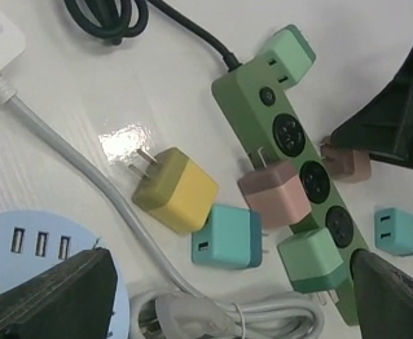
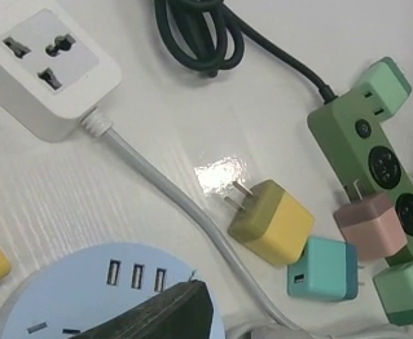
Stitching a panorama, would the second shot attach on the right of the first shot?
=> no
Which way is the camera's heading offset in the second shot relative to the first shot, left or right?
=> left
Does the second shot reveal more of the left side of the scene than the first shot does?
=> yes
